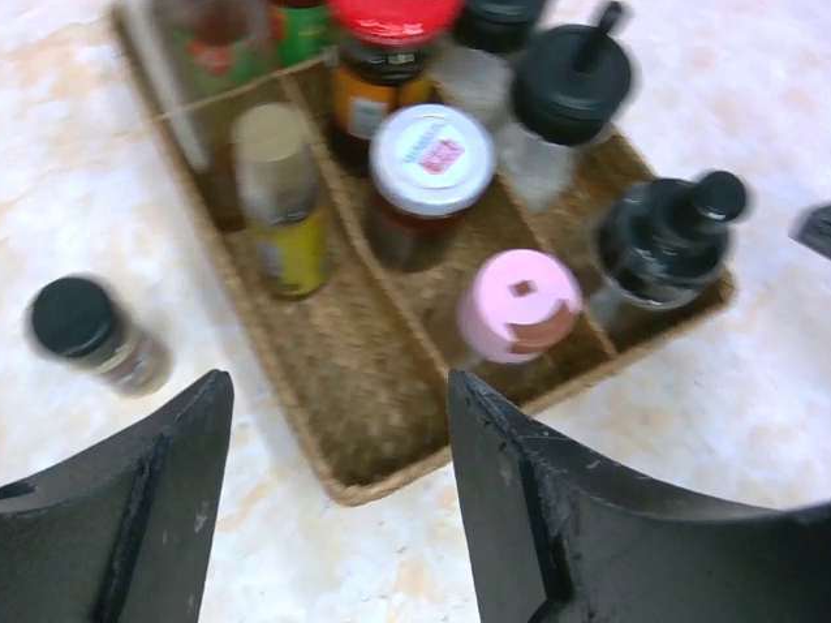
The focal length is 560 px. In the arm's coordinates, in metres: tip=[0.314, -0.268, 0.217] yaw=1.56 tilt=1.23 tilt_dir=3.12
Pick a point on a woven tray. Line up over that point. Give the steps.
Woven tray: at (354, 365)
Spot straight below the gripper: (331, 461)
Gap right in the image: about 0.014 m
Gap up in the image: about 0.059 m
Image right, in the arm's axes = (cos(yaw), sin(yaw)) = (cos(1.56), sin(1.56)) = (0.011, 1.000)
Image up, in the arm's axes = (-sin(yaw), cos(yaw)) = (-1.000, 0.011)
Move = gap right * image right + gap up * image up = 0.014 * (0.011, 1.000) + 0.059 * (-1.000, 0.011) = (-0.059, 0.015) m
New position = tip + move = (0.314, -0.268) + (-0.059, 0.015) = (0.255, -0.253) m
Distance to move = sqrt((-0.059)^2 + 0.015^2) = 0.061 m
Lined up before the move (within 0.02 m)? 0.061 >= 0.02, so no
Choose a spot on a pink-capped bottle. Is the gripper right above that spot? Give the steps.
Pink-capped bottle: at (511, 316)
Spot straight below the gripper: (331, 461)
Gap right in the image: about 0.078 m
Gap up in the image: about 0.052 m
Image right, in the arm's axes = (cos(yaw), sin(yaw)) = (cos(1.56), sin(1.56)) = (0.011, 1.000)
Image up, in the arm's axes = (-sin(yaw), cos(yaw)) = (-1.000, 0.011)
Move = gap right * image right + gap up * image up = 0.078 * (0.011, 1.000) + 0.052 * (-1.000, 0.011) = (-0.051, 0.079) m
New position = tip + move = (0.314, -0.268) + (-0.051, 0.079) = (0.263, -0.189) m
Distance to move = sqrt((-0.051)^2 + 0.079^2) = 0.094 m
Lined up (within 0.02 m)? 0.094 >= 0.02, so no
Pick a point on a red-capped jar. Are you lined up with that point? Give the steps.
Red-capped jar: at (392, 29)
Spot straight below the gripper: (331, 461)
Gap right in the image: about 0.027 m
Gap up in the image: about 0.186 m
Image right, in the arm's axes = (cos(yaw), sin(yaw)) = (cos(1.56), sin(1.56)) = (0.011, 1.000)
Image up, in the arm's axes = (-sin(yaw), cos(yaw)) = (-1.000, 0.011)
Move = gap right * image right + gap up * image up = 0.027 * (0.011, 1.000) + 0.186 * (-1.000, 0.011) = (-0.186, 0.029) m
New position = tip + move = (0.314, -0.268) + (-0.186, 0.029) = (0.128, -0.239) m
Distance to move = sqrt((-0.186)^2 + 0.029^2) = 0.188 m
Lined up (within 0.02 m)? 0.188 >= 0.02, so no
